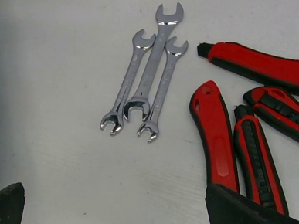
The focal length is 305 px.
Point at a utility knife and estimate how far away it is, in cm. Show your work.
Position in the image: (237, 142)
Edges: (241, 167), (272, 157)
Apparent span = sqrt((272 - 241)^2 + (167 - 157)^2) = 33 px
Real span ≈ 3.2 cm
Distance = focal length * real span / apparent span = 305 * 3.2 / 33 = 29.6 cm
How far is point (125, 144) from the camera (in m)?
0.374
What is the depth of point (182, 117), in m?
0.368
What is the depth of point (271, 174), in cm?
30.7
